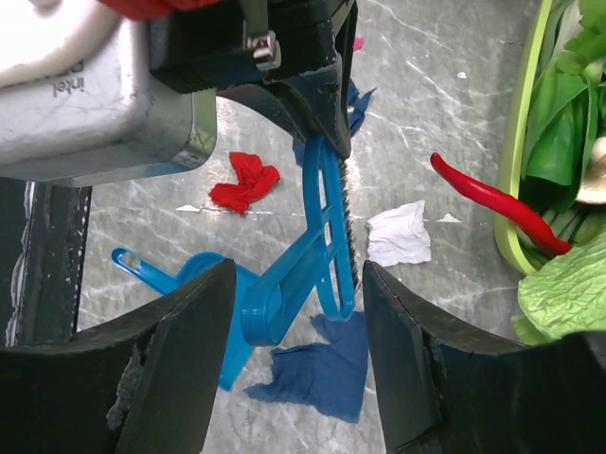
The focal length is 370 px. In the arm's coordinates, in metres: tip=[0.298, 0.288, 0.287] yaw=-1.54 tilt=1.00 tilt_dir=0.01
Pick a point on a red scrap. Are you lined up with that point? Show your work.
Red scrap: at (258, 177)
Spot straight below the gripper: (296, 270)
Gap right in the image ≈ -0.051 m
Gap up in the image ≈ 0.107 m
Image right, in the arm's axes = (cos(yaw), sin(yaw)) = (cos(-1.54), sin(-1.54)) = (0.031, -1.000)
Image up, in the arm's axes = (-sin(yaw), cos(yaw)) = (1.000, 0.031)
Move = gap right × image right + gap up × image up = -0.051 × (0.031, -1.000) + 0.107 × (1.000, 0.031) = (0.105, 0.054) m
Goal = tip + move = (0.298, 0.288) + (0.105, 0.054) = (0.403, 0.342) m
Length of the move = √(0.105² + 0.054²) = 0.118 m
Lined up (within 0.02 m)? 0.118 ≥ 0.02, so no
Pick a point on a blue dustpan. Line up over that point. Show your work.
Blue dustpan: at (239, 350)
Spot straight below the gripper: (296, 270)
Gap right in the image ≈ -0.071 m
Gap up in the image ≈ -0.087 m
Image right, in the arm's axes = (cos(yaw), sin(yaw)) = (cos(-1.54), sin(-1.54)) = (0.031, -1.000)
Image up, in the arm's axes = (-sin(yaw), cos(yaw)) = (1.000, 0.031)
Move = gap right × image right + gap up × image up = -0.071 × (0.031, -1.000) + (-0.087) × (1.000, 0.031) = (-0.089, 0.068) m
Goal = tip + move = (0.298, 0.288) + (-0.089, 0.068) = (0.209, 0.356) m
Length of the move = √((-0.089)² + 0.068²) = 0.112 m
Lined up before moving (within 0.02 m)? 0.112 ≥ 0.02, so no
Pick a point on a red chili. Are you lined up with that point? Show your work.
Red chili: at (470, 188)
Spot straight below the gripper: (296, 270)
Gap right in the image ≈ 0.147 m
Gap up in the image ≈ 0.071 m
Image right, in the arm's axes = (cos(yaw), sin(yaw)) = (cos(-1.54), sin(-1.54)) = (0.031, -1.000)
Image up, in the arm's axes = (-sin(yaw), cos(yaw)) = (1.000, 0.031)
Move = gap right × image right + gap up × image up = 0.147 × (0.031, -1.000) + 0.071 × (1.000, 0.031) = (0.076, -0.145) m
Goal = tip + move = (0.298, 0.288) + (0.076, -0.145) = (0.374, 0.143) m
Length of the move = √(0.076² + (-0.145)²) = 0.164 m
Lined up (within 0.02 m)? 0.164 ≥ 0.02, so no
